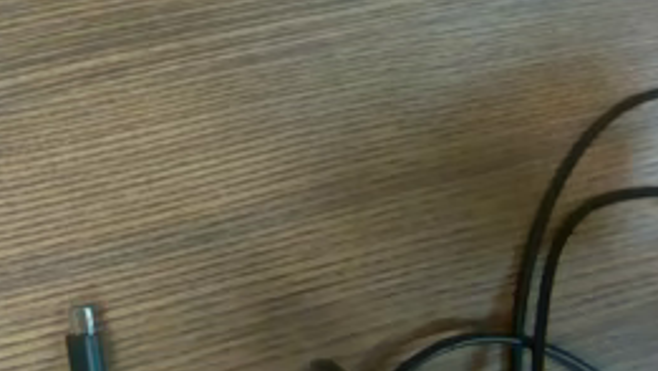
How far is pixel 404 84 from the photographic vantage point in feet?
0.875

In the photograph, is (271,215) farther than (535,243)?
No

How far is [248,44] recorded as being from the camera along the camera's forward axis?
0.245 meters

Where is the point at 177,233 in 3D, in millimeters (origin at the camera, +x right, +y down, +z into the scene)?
(-43, 14, 232)

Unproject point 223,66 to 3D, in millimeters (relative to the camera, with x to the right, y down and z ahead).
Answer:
(-32, -35, 241)

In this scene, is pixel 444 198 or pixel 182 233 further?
pixel 444 198

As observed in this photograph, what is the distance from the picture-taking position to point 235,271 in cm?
23.9

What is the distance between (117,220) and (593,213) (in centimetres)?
15.9

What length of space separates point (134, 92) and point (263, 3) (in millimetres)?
49

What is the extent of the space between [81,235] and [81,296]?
1.6cm

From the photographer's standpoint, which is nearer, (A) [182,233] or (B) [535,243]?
(A) [182,233]

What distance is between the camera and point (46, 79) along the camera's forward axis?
0.715 feet

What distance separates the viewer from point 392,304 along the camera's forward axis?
0.852ft

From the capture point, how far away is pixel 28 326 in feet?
0.699

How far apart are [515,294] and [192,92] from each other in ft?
0.397

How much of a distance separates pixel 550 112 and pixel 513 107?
0.047 feet

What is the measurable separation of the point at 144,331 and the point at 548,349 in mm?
129

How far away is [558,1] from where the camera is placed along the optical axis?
29.4 centimetres

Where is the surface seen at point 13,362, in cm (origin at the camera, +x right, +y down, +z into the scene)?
(-8.4, 4.8, 21.1)

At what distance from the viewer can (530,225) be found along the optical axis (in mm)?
283

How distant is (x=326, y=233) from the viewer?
252 millimetres
